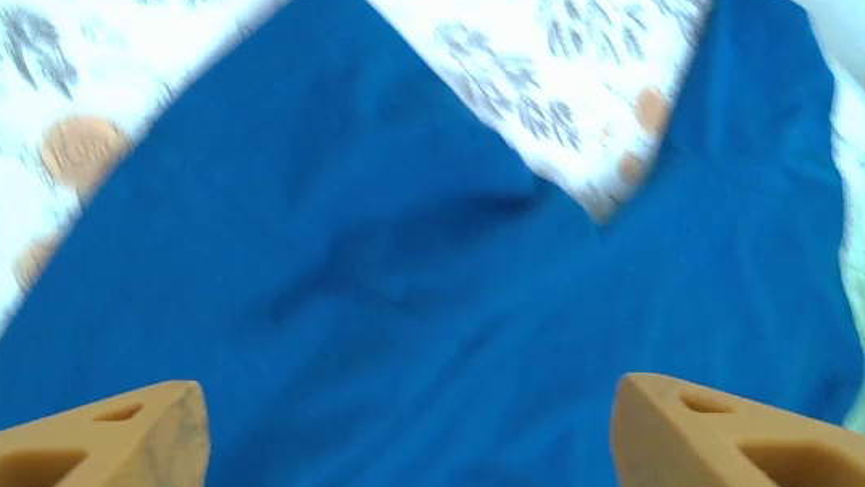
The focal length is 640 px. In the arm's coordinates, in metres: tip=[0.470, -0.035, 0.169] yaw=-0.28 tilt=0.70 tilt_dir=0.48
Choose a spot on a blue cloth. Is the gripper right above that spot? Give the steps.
Blue cloth: at (408, 326)
Going straight down, the gripper lands at: (183, 281)
Gap right in the image ≈ 0.094 m
Gap up in the image ≈ -0.028 m
Image right, in the arm's axes = (cos(yaw), sin(yaw)) = (cos(-0.28), sin(-0.28)) = (0.961, -0.276)
Image up, in the arm's axes = (-sin(yaw), cos(yaw)) = (0.276, 0.961)
Move = gap right × image right + gap up × image up = 0.094 × (0.961, -0.276) + (-0.028) × (0.276, 0.961) = (0.083, -0.053) m
New position = tip + move = (0.470, -0.035) + (0.083, -0.053) = (0.553, -0.088) m
Length of the move = √(0.083² + (-0.053)²) = 0.098 m
Lined up (within 0.02 m)? 0.098 ≥ 0.02, so no
